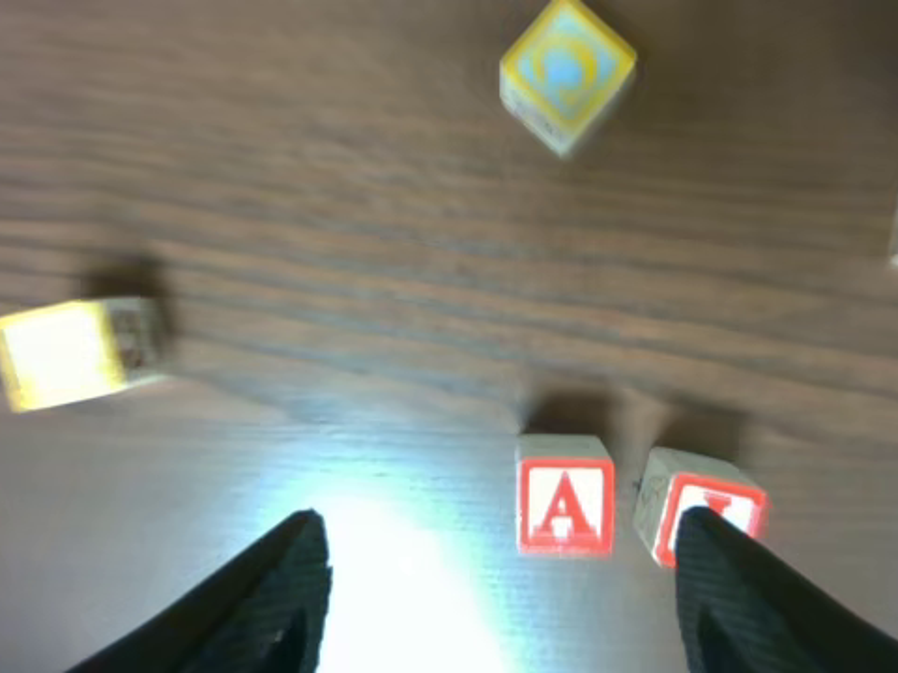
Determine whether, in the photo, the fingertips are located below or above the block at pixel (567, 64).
The fingertips appear below the block at pixel (567, 64) in the photo.

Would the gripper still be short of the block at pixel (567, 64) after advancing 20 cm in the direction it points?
No.

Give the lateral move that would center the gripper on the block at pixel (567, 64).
To be in line with the block at pixel (567, 64), the fingertips should slide 2.1 cm to the right.

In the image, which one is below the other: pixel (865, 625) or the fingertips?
Pixel (865, 625) appears below the fingertips in the image.

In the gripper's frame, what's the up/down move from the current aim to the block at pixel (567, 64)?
On the wrist cam picture, the block at pixel (567, 64) is away from where the fingers aim, vertically, by 6.9 cm up.

